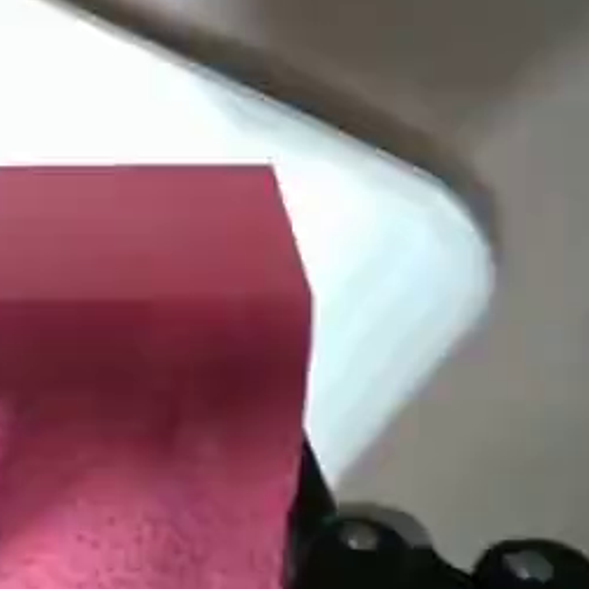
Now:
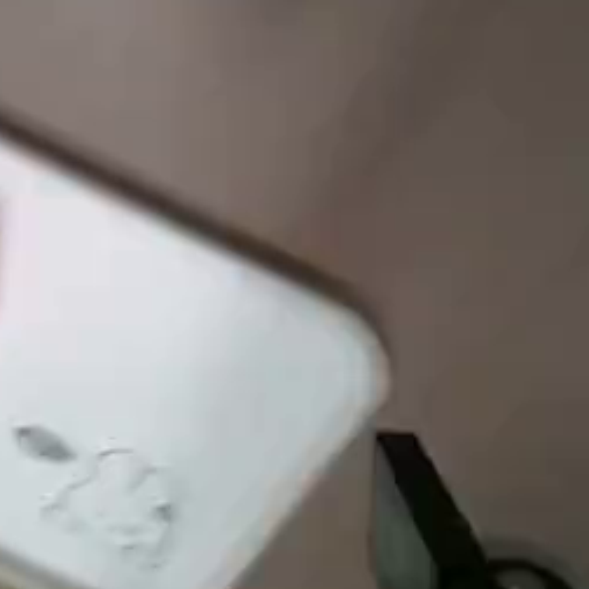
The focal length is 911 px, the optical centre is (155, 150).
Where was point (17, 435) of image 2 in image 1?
hidden
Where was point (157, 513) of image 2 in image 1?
hidden
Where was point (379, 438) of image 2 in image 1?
on the gripper
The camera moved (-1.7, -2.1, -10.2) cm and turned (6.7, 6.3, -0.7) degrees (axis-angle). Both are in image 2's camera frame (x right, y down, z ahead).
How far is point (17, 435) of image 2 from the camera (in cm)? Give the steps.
Match in image 1: hidden, so can't triangulate
Estimated depth ≈ 41.3 cm
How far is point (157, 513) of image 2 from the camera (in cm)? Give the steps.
Match in image 1: hidden, so can't triangulate
Estimated depth ≈ 41.6 cm
